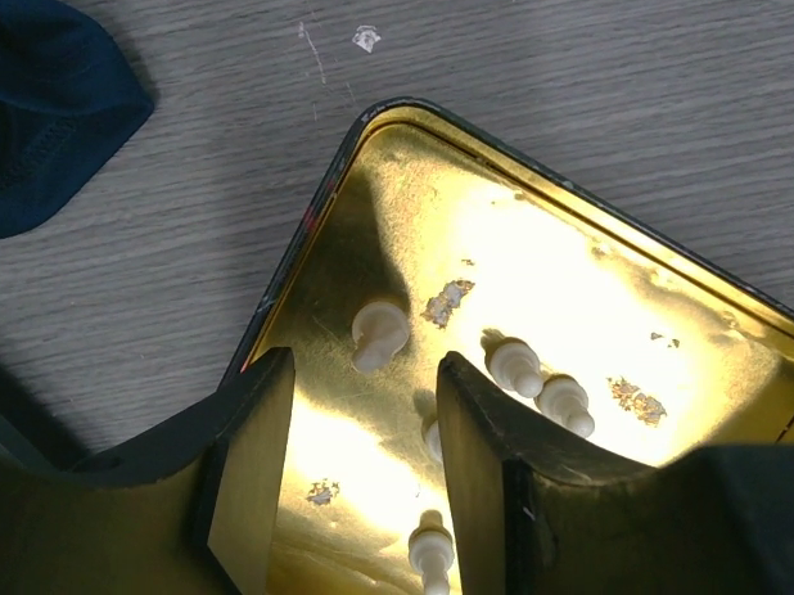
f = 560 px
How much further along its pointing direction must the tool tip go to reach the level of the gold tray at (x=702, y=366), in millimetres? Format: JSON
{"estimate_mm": 15}
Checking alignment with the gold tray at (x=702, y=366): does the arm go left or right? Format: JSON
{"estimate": "right"}
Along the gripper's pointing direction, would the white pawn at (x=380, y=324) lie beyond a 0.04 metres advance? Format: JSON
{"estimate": false}
